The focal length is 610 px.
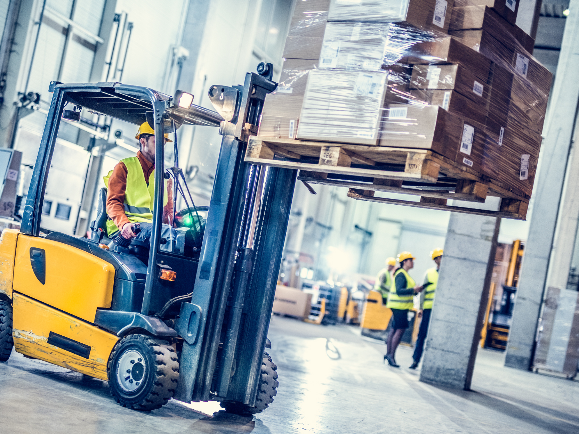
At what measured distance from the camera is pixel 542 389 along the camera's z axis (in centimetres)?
915

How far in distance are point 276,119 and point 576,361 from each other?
34.8 ft

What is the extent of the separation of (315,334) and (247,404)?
7765 mm

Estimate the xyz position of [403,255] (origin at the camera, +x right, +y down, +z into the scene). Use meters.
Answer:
(1.71, 0.58, 9.21)

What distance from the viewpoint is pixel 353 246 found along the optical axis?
27.5 meters

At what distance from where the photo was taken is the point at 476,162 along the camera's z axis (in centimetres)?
330

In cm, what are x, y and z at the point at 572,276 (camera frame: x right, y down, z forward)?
(816, 170, 1777)

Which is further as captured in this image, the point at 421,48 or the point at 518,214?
the point at 518,214

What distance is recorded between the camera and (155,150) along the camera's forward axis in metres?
3.45

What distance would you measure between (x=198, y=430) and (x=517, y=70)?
277 cm

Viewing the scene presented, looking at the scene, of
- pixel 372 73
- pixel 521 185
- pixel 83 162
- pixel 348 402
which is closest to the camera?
pixel 372 73

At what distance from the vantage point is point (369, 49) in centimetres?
320

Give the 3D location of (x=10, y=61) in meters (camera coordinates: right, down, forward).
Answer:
(-3.98, -2.22, 8.72)

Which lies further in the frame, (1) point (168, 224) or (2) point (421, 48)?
(1) point (168, 224)

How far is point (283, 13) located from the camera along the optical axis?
1716 cm

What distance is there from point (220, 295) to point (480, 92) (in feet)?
6.03

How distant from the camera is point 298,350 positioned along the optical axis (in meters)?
8.38

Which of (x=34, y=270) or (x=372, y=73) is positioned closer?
(x=372, y=73)

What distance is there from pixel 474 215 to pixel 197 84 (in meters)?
7.49

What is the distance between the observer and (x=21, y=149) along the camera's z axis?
29.5 ft

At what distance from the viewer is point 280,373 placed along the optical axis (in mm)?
6163

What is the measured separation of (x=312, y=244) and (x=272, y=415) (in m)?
18.7

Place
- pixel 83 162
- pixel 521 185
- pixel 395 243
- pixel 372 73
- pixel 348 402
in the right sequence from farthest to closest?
pixel 395 243 > pixel 83 162 > pixel 348 402 > pixel 521 185 > pixel 372 73
